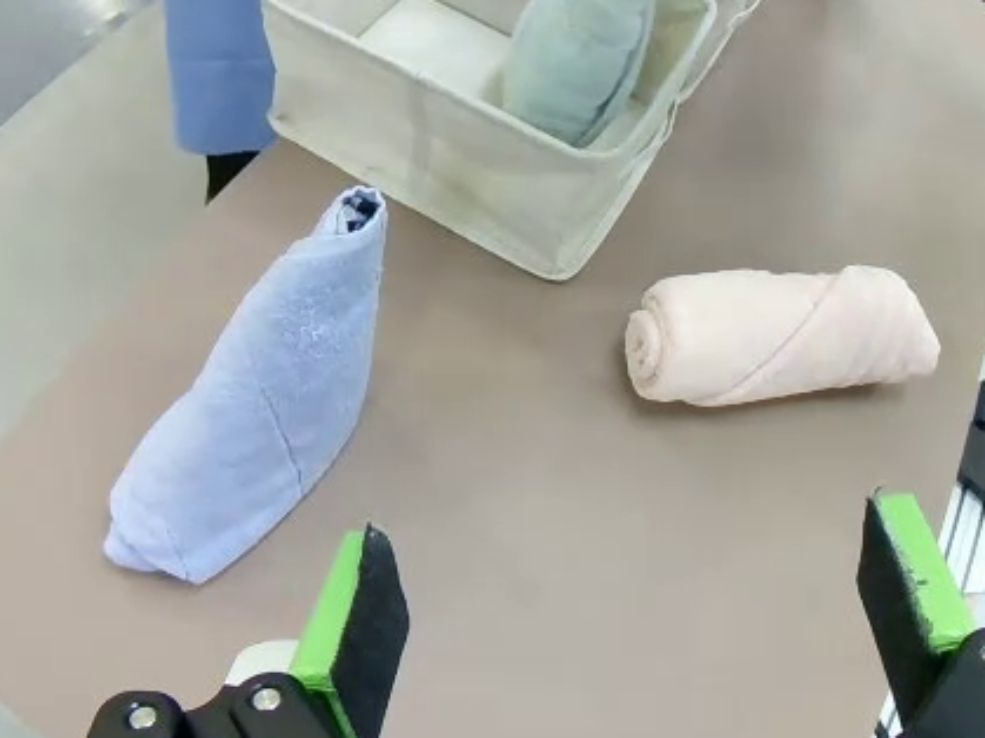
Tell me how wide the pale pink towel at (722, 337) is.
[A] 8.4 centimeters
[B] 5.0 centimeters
[A] 8.4 centimeters
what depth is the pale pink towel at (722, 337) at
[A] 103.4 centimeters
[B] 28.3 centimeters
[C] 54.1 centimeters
[C] 54.1 centimeters
